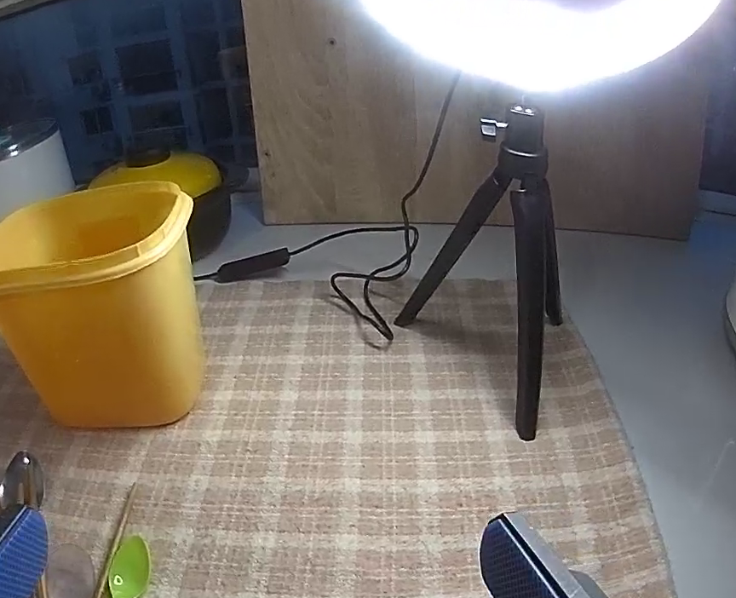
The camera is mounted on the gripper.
Estimate depth: the point at (684,524). In centimeters, please.
Answer:
27.3 centimeters
Pick the farther one: the point at (9,443) or the point at (492,270).
Answer:
the point at (492,270)
I want the one farther from the camera, the point at (13,316) or the point at (276,250).
Answer:
the point at (276,250)
Using depth, how far is the point at (418,376) from the point at (72,135) (centimeters)?
Answer:
59.4 centimeters
Report the depth value at the point at (418,376). In centimeters, please.
Answer:
38.6 centimeters
What distance separates the point at (72,135) from the camera (centimeters)?
Answer:
63.8 centimeters
Straight-line distance, the point at (684,524) to the point at (492,270) (centimeters)?
Answer:
30.8 centimeters
